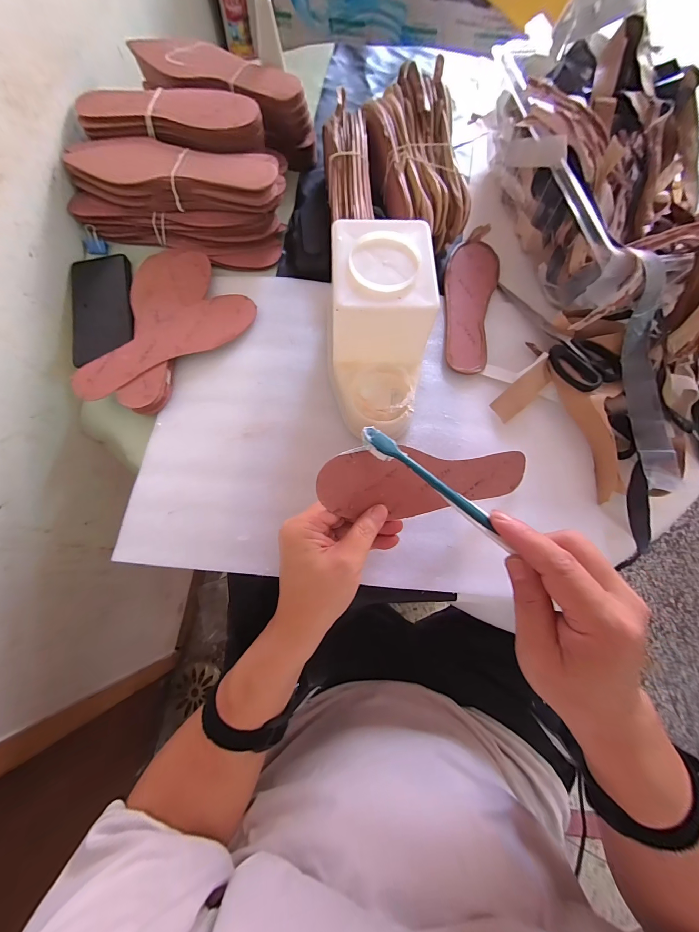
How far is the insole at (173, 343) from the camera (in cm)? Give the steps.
Opposite edges: (94, 401), (238, 295)
Physical size ≈ 22.2 cm
Size in pixels = √((238 - 94)² + (401 - 295)²) = 179 px
Focal length ≈ 330 px
Distance = focal length × physical size / size in pixels = 330 × 22.2 / 179 = 40.9 cm
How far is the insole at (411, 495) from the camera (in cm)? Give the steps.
Opposite edges: (316, 486), (522, 479)
Physical size ≈ 19.5 cm
Size in pixels = √((522 - 316)² + (486 - 479)²) = 206 px
Distance = focal length × physical size / size in pixels = 330 × 19.5 / 206 = 31.2 cm
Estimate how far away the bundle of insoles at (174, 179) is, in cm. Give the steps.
Opposite edges: (63, 161), (284, 191)
Physical size ≈ 28.7 cm
Size in pixels = √((284 - 63)² + (191 - 161)²) = 223 px
Distance = focal length × physical size / size in pixels = 330 × 28.7 / 223 = 42.5 cm
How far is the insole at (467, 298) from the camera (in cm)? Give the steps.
Opposite edges: (476, 240), (457, 373)
Physical size ≈ 17.8 cm
Size in pixels = √((476 - 457)² + (373 - 240)²) = 134 px
Distance = focal length × physical size / size in pixels = 330 × 17.8 / 134 = 43.8 cm
